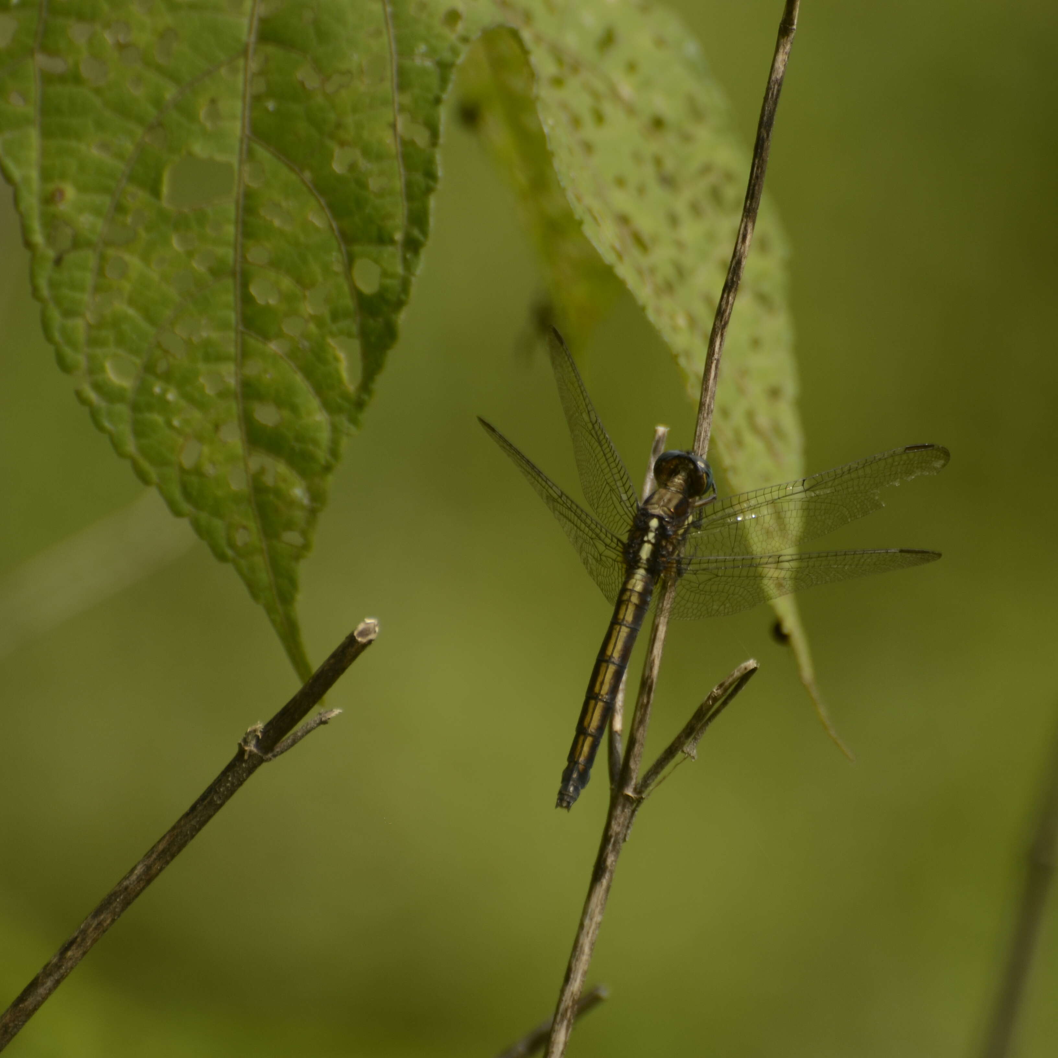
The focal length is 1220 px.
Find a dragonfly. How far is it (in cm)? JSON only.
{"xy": [697, 539], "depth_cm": 13.7}
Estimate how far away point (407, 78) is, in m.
0.07
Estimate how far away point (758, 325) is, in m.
0.10
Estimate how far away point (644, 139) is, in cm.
9.0
